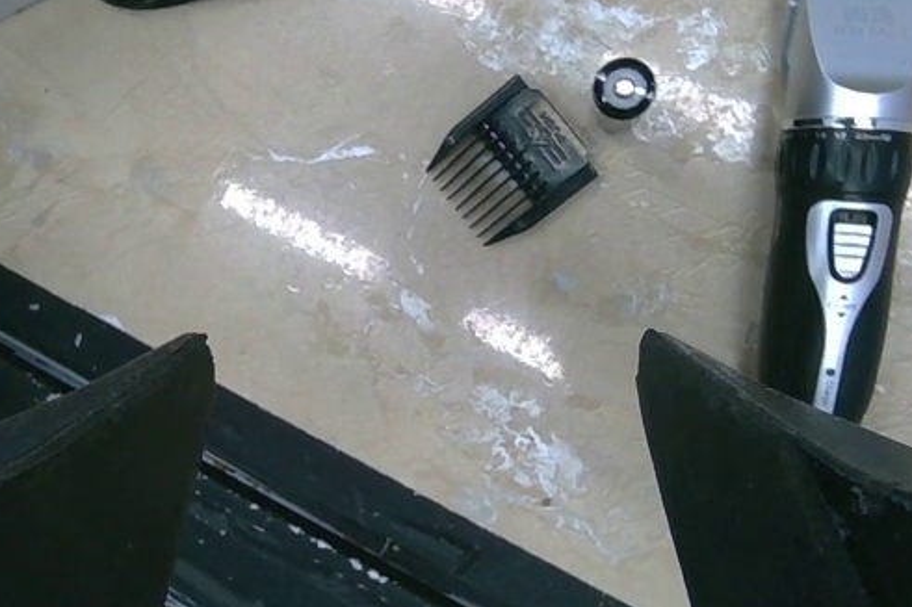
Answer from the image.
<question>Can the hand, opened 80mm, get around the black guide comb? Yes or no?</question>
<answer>Yes.</answer>
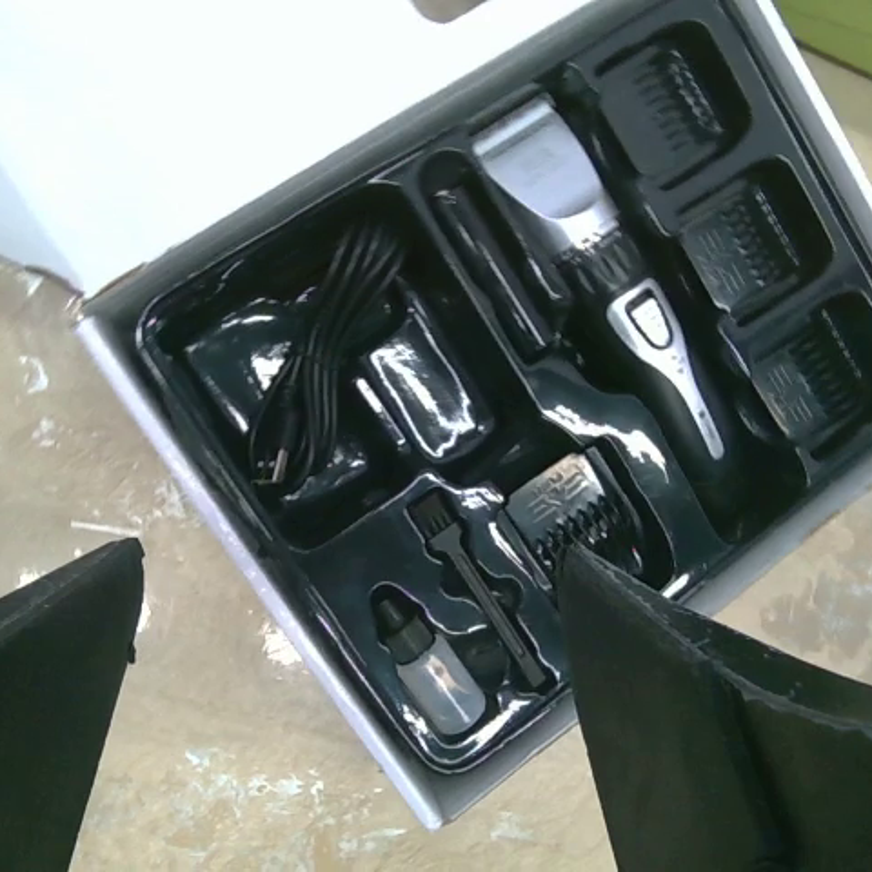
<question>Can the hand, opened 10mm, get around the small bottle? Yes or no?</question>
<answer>No.</answer>
